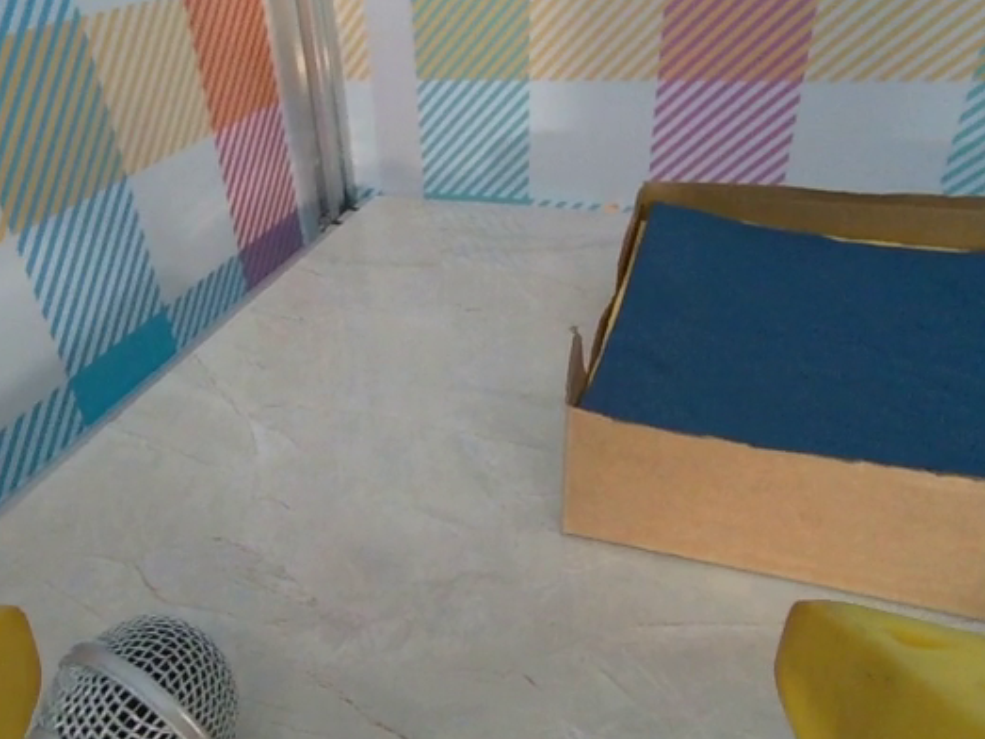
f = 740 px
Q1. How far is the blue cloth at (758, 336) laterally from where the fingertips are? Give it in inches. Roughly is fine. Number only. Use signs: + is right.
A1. 6

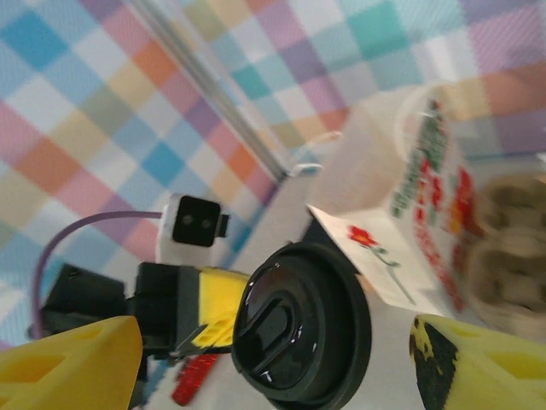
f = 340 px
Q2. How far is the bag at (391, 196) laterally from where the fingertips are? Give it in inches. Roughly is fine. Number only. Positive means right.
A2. 5

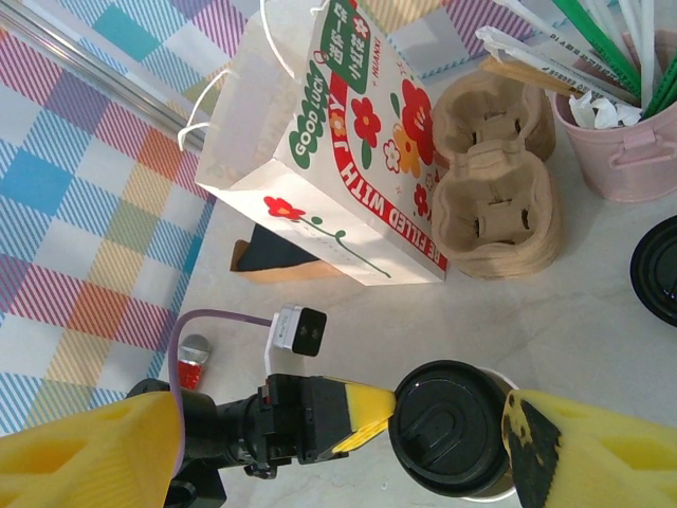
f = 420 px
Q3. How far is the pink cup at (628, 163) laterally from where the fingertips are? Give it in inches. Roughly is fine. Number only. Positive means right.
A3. 9

